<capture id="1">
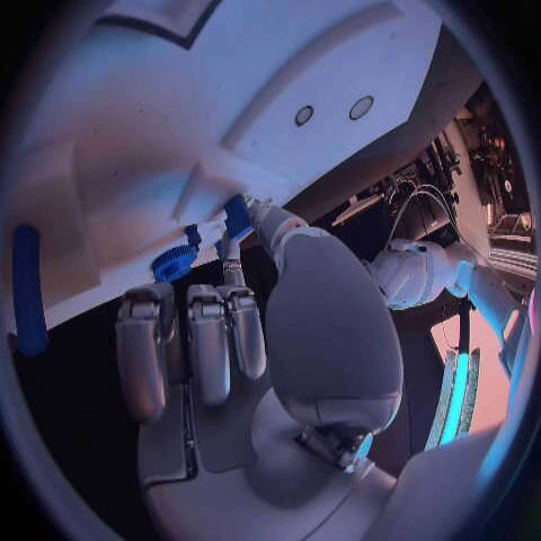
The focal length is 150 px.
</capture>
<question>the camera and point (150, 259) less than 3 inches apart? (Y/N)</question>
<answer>N</answer>
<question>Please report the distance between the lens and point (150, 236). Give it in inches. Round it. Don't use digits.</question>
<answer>Four inches</answer>
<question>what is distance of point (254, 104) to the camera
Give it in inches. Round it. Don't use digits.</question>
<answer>Two inches</answer>
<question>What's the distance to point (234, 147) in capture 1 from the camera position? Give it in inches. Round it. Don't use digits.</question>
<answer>Three inches</answer>
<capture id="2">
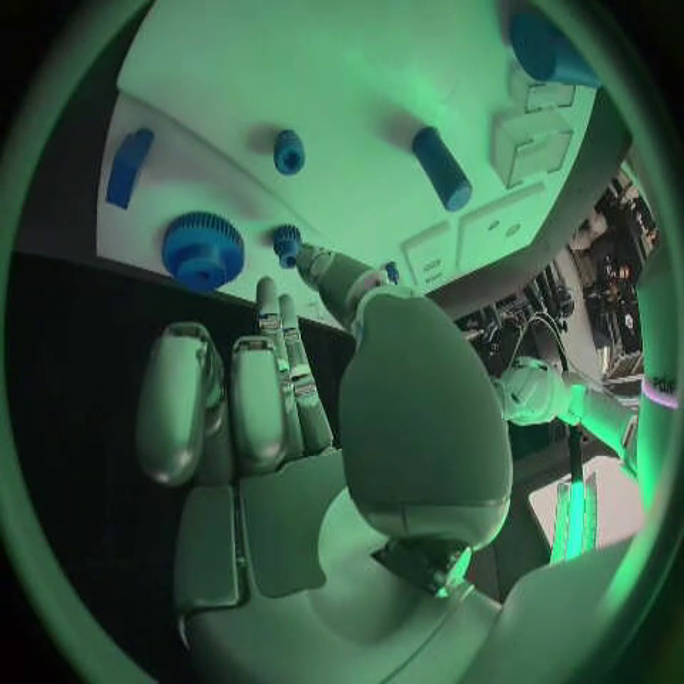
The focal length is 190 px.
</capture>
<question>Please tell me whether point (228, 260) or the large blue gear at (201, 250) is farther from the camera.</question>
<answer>Point (228, 260)</answer>
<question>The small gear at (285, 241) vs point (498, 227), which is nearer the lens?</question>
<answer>The small gear at (285, 241)</answer>
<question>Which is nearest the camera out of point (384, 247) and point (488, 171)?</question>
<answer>Point (488, 171)</answer>
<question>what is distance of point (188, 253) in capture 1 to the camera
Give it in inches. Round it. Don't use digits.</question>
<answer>Seven inches</answer>
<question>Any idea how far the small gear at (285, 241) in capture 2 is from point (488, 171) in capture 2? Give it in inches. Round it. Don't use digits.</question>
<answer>Six inches</answer>
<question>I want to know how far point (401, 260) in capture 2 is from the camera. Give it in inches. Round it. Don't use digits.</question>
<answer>Eight inches</answer>
